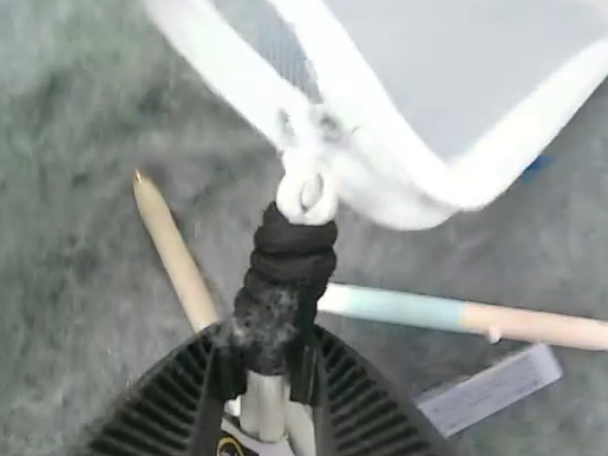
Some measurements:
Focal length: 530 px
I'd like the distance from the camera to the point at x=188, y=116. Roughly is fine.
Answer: The point at x=188, y=116 is at a depth of 9 inches.
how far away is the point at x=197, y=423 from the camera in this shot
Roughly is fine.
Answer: The camera's distance to the point at x=197, y=423 comes out to 4 inches.
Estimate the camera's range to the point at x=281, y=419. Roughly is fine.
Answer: The depth at the point at x=281, y=419 is 5 inches.
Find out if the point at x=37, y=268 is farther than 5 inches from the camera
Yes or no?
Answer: Yes
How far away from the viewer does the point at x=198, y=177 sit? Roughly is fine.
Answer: The camera is separated from the point at x=198, y=177 by 9 inches.
